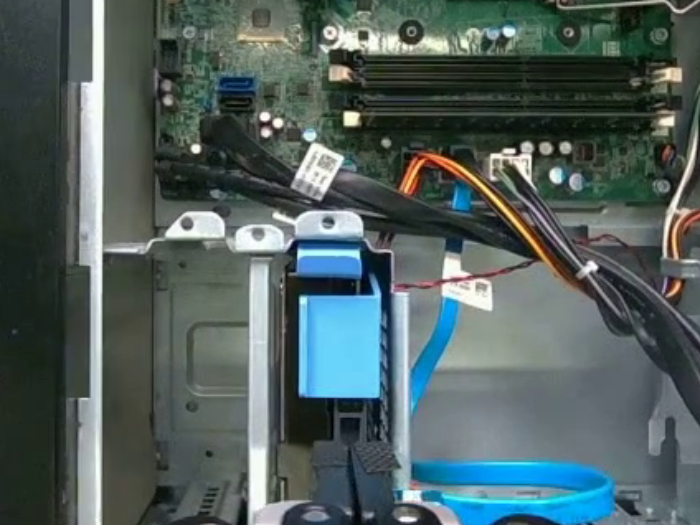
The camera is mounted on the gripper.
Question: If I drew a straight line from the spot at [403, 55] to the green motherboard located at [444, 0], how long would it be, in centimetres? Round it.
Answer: 4

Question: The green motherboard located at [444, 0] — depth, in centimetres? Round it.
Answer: 31

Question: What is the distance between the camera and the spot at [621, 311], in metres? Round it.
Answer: 0.26

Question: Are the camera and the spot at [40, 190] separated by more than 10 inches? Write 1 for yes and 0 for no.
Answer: 0

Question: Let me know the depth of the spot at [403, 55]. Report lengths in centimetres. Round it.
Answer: 30

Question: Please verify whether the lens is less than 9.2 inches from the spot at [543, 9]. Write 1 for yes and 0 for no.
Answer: 0

